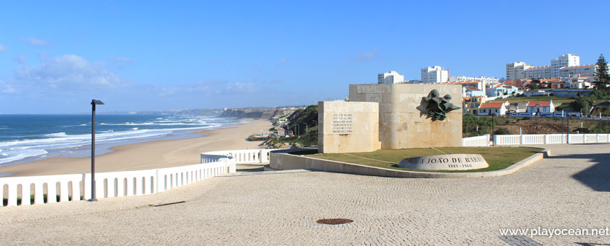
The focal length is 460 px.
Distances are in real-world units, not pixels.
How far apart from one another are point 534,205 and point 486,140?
18.5 metres

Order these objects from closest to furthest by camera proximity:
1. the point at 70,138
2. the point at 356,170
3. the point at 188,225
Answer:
the point at 188,225, the point at 356,170, the point at 70,138

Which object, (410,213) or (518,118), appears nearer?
(410,213)

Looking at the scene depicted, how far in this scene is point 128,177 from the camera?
1097 cm

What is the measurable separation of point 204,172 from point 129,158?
2329 cm

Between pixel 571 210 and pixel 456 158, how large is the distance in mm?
5628

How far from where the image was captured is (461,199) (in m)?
9.38

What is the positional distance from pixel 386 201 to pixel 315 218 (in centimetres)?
207

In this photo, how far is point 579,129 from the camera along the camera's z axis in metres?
52.2

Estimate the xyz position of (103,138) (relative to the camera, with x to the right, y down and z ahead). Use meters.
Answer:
(-25.77, 2.00, 58.58)

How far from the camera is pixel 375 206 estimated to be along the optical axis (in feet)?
29.3

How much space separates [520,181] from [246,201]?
6922 millimetres

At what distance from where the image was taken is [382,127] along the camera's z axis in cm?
1983

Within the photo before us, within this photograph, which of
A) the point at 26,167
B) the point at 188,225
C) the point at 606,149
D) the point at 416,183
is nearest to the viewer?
the point at 188,225

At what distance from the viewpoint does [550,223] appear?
22.8ft

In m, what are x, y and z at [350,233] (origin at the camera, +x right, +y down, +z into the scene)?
(0.67, 1.64, 6.73)

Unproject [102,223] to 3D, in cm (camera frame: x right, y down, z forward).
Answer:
(-348, 172, 787)

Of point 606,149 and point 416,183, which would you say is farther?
point 606,149

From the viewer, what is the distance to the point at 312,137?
1864 inches

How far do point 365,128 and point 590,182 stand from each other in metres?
8.83

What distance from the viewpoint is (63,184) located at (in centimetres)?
1006

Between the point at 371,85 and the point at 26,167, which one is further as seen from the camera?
the point at 26,167

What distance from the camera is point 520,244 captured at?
586 centimetres
